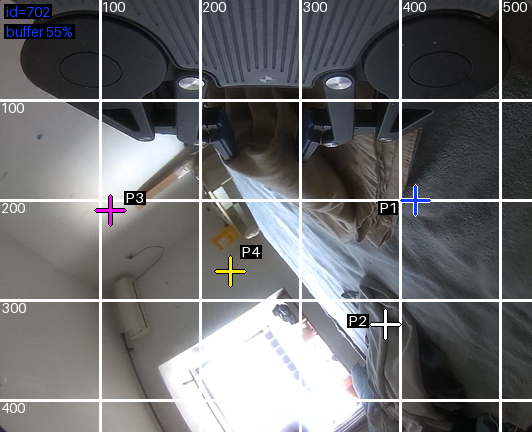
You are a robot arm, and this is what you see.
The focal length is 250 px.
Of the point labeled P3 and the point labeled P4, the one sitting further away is the point labeled P4.
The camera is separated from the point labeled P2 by 42 cm.
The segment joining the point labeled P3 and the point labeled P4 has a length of 131 cm.
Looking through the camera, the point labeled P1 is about 19 cm away.
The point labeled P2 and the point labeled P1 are 34 cm apart.
